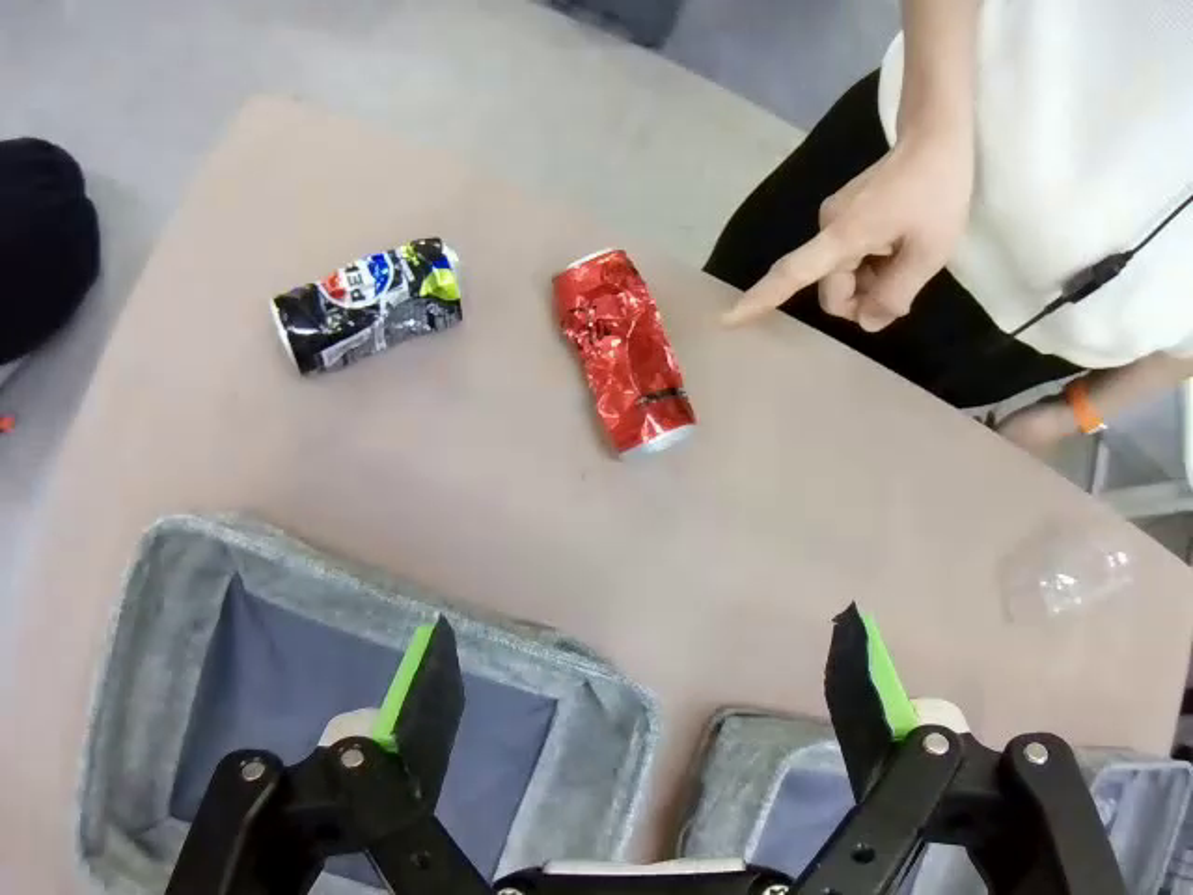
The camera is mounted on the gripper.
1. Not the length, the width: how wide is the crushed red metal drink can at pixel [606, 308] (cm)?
5.4 centimetres
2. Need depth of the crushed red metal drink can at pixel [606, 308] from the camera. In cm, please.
40.1 centimetres
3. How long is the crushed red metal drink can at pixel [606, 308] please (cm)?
12.3 centimetres
